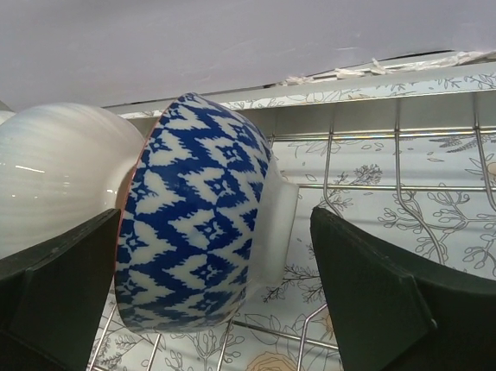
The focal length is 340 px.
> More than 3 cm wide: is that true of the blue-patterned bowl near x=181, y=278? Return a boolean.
True
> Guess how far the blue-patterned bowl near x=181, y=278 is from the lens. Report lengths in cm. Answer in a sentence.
Relative to the camera, the blue-patterned bowl near x=181, y=278 sits at a depth of 11.9 cm.
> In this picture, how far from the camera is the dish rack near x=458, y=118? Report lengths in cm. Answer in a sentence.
The dish rack near x=458, y=118 sits 17.8 cm from the camera.
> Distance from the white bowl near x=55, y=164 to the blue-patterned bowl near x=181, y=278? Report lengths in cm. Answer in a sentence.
The Euclidean distance from the blue-patterned bowl near x=181, y=278 to the white bowl near x=55, y=164 measures 8.3 cm.
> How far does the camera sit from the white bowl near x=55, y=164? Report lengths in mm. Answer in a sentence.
Seen from the camera, the white bowl near x=55, y=164 lies at a depth of 156 mm.
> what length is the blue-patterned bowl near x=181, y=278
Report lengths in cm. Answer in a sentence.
Judging from the image, the blue-patterned bowl near x=181, y=278 is about 9.7 cm long.
